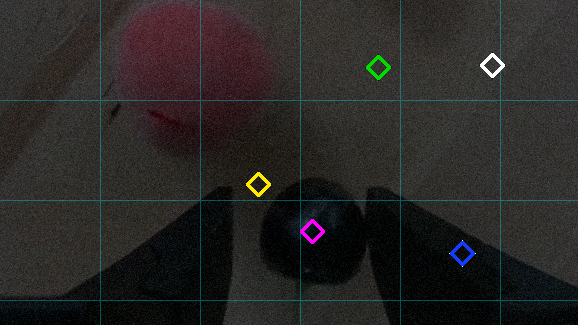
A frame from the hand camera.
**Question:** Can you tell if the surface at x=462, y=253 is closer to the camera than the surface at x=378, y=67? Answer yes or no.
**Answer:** Yes

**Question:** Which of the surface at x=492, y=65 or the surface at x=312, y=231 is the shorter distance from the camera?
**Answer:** The surface at x=312, y=231

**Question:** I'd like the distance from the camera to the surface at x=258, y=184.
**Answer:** Approximately 0.116 m

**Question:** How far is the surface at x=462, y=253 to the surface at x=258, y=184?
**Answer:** Approximately 0.056 m

